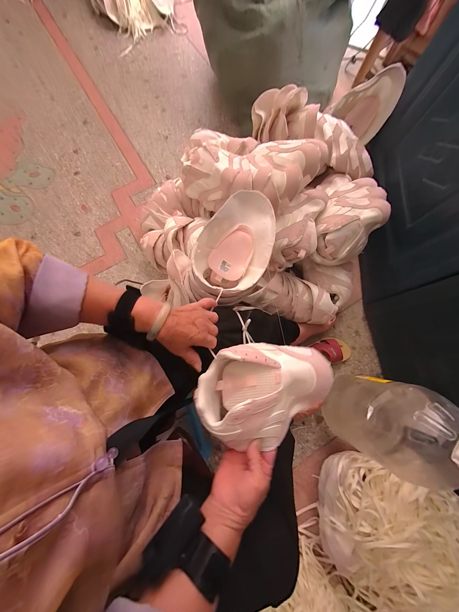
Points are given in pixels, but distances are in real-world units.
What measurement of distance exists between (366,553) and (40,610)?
722 millimetres

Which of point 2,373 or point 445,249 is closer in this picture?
point 2,373

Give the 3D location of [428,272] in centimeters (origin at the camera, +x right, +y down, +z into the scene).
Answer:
(50.0, -8.5, 54.8)

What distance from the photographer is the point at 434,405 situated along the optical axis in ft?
1.422

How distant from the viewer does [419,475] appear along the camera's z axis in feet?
1.465

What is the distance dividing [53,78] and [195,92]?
0.655 meters

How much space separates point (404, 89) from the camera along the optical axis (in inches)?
25.29

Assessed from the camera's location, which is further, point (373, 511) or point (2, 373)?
point (373, 511)

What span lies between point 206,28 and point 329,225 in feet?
2.789

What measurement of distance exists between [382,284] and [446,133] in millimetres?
390

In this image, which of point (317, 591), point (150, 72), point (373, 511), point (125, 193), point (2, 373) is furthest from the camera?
point (150, 72)

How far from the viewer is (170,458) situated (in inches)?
13.63

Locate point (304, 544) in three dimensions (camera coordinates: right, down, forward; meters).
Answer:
(0.225, 0.709, 0.649)

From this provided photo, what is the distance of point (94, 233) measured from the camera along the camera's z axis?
852 mm

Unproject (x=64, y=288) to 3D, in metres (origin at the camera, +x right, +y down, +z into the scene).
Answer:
(-0.212, -0.022, 0.280)

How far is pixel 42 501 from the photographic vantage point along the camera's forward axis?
0.150 metres

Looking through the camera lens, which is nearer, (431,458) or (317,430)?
(431,458)

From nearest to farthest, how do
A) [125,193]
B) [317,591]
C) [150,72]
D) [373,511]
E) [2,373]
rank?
1. [2,373]
2. [373,511]
3. [317,591]
4. [125,193]
5. [150,72]

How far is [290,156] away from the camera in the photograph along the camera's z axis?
1.839 feet

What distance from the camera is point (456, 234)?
0.491m

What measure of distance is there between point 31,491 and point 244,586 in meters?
0.424

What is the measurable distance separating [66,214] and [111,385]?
881mm

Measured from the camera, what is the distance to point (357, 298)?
0.803 m
